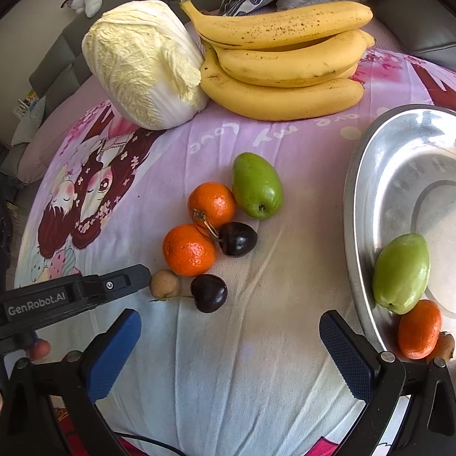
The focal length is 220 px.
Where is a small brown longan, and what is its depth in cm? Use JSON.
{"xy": [163, 283], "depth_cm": 15.6}
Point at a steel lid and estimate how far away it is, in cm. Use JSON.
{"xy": [400, 147], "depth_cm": 12.1}
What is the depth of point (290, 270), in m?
0.146
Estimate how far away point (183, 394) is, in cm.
14.6
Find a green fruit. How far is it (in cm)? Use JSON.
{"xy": [256, 186], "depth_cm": 14.2}
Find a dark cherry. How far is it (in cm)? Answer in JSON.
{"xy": [209, 292], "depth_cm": 14.6}
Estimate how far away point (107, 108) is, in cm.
35.7
